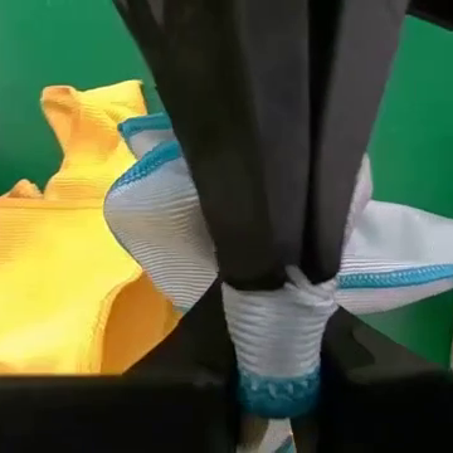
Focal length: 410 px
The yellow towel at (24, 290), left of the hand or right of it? left
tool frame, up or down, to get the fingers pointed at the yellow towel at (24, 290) down
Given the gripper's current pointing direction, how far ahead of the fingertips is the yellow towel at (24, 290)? 0.077 m
